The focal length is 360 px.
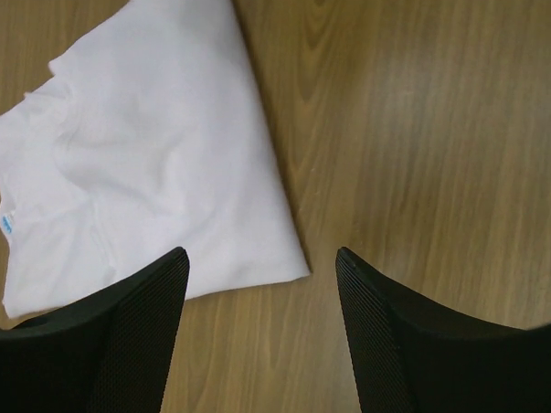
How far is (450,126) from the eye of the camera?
20.4 cm

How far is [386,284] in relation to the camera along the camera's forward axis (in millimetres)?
101

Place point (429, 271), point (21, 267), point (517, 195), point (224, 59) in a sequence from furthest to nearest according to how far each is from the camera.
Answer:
point (21, 267), point (224, 59), point (429, 271), point (517, 195)

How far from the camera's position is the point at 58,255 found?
36.8cm

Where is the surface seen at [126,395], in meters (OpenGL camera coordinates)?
(-0.037, -0.047, -0.088)

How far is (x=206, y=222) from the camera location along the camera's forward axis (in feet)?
0.87

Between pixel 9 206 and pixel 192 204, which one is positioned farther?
pixel 9 206

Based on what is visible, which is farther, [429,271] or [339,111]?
[339,111]

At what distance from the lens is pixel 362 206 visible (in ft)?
0.74

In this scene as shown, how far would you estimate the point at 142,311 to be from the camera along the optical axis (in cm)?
9.8

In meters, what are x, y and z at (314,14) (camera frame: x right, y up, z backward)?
(0.027, 0.130, -0.242)

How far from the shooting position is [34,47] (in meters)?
0.40

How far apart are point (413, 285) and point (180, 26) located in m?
0.26

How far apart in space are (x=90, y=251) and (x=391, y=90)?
30.1 cm

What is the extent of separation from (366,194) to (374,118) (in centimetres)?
4.8

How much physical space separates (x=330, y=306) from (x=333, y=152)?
4.02 inches

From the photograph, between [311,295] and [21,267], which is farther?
[21,267]

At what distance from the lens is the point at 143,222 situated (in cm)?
30.0

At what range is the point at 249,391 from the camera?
0.872ft

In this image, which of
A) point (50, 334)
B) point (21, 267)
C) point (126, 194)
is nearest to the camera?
point (50, 334)

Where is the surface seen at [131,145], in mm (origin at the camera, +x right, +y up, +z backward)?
(-122, 51, -302)

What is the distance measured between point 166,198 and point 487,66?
23.2 cm
